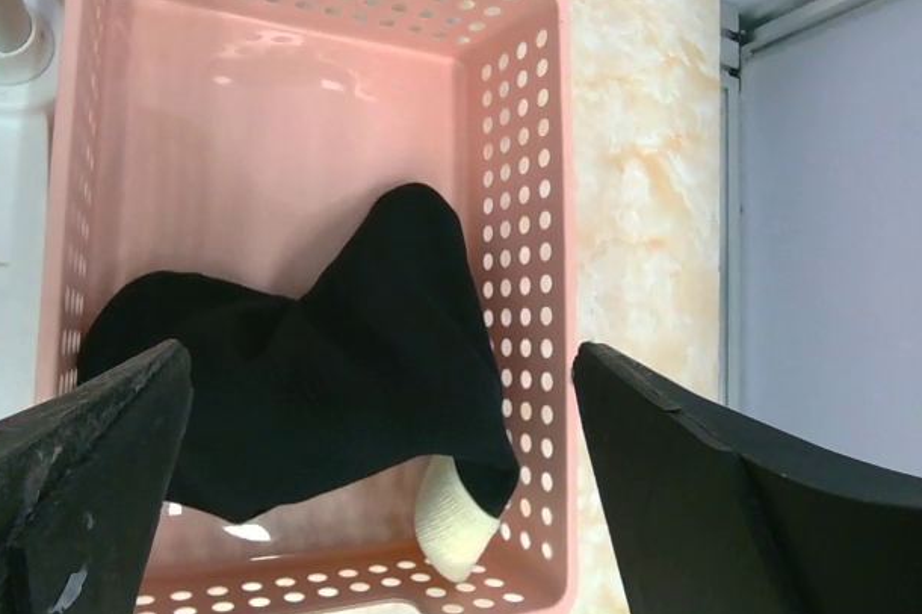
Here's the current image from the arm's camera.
Panning which way, right or left, would be sensible if you want the pink basket at 281,85 centred in the shot?

left

Would a person facing the camera need to reach to their right to get the pink basket at 281,85?

yes

